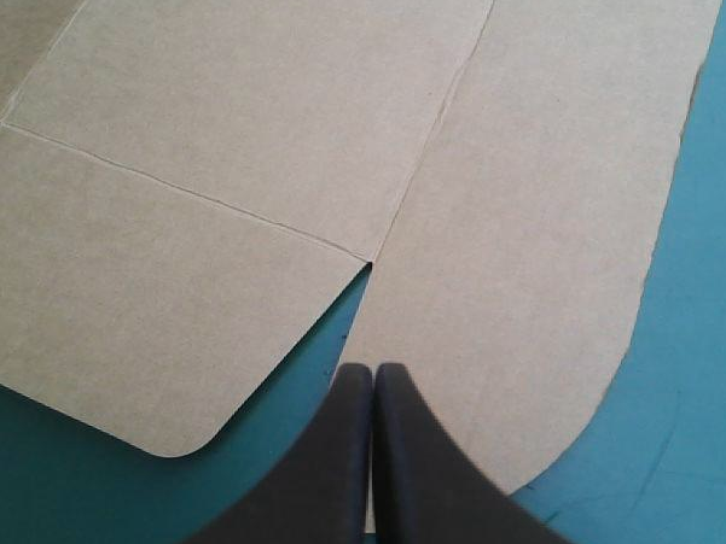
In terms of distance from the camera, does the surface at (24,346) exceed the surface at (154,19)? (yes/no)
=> No
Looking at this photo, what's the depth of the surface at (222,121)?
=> 0.259 m
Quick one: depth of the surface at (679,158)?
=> 0.234 m
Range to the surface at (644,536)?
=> 0.195 m
